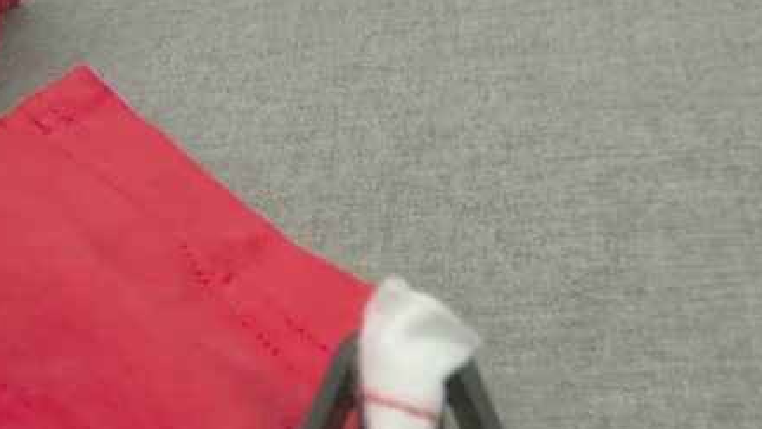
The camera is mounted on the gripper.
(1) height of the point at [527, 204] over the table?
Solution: 0.0 centimetres
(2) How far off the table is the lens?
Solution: 11.4 centimetres
